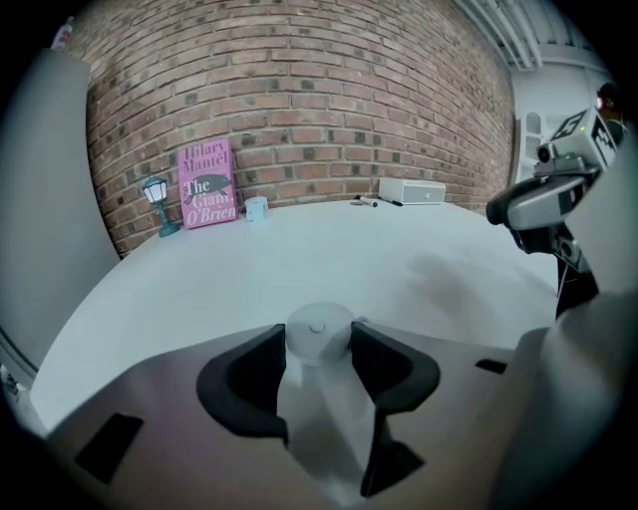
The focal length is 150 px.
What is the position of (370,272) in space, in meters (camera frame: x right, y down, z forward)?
(0.066, 0.025, 0.184)

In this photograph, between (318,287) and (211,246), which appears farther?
(211,246)

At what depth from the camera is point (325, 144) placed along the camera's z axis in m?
0.439

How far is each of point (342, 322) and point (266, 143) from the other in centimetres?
51.1

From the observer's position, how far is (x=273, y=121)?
0.359 m

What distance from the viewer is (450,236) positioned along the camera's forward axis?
265 mm

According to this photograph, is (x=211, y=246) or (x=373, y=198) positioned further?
(x=373, y=198)

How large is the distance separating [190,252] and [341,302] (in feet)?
0.979

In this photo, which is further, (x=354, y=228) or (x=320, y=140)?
(x=320, y=140)

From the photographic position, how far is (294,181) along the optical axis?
472mm

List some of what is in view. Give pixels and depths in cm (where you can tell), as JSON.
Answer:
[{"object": "small lamp", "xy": [156, 194]}, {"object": "cup", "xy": [256, 208], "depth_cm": 38.8}, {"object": "white box", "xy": [411, 190], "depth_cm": 44.5}, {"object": "pink book", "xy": [206, 184], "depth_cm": 33.8}, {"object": "tape measure", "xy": [317, 330], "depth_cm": 10.0}, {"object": "brick wall", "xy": [329, 101]}]

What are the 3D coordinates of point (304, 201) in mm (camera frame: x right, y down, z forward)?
(-49, -180, 514)

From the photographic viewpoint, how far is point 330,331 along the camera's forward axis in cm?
9.9

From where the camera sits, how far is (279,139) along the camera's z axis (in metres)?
0.394

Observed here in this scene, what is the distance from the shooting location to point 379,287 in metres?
0.161

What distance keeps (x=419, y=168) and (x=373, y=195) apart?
29.4 centimetres

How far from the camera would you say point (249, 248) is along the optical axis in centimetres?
24.9

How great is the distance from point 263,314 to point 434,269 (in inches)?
8.79
